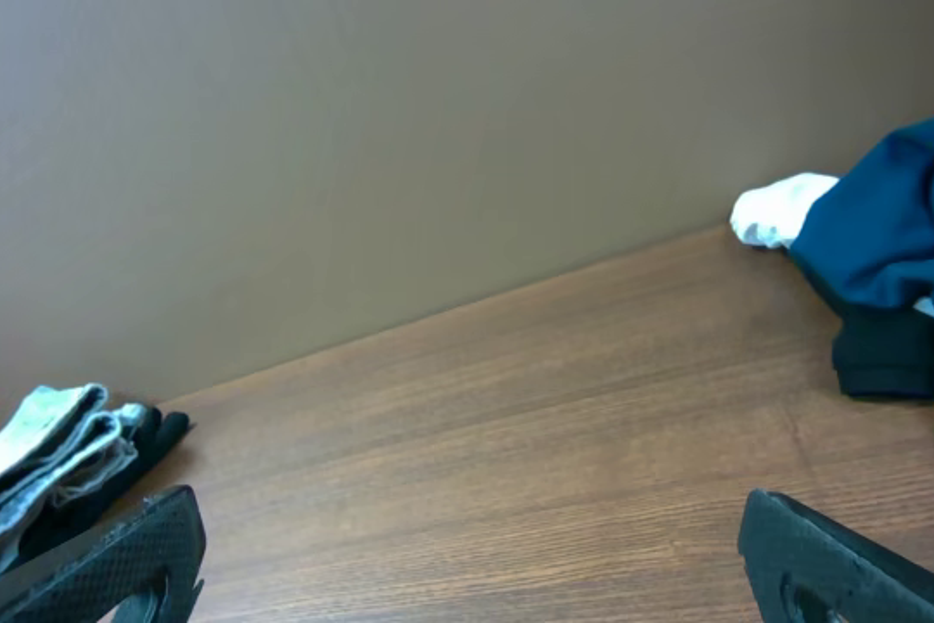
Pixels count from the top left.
**Question:** Compared with the jaws, is the dark blue garment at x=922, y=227 on the left or the right?
**Answer:** right

**Question:** What distance along the pointing axis separates the jaws from the dark blue garment, in inches? A rough figure will do.
**Answer:** approx. 9 inches

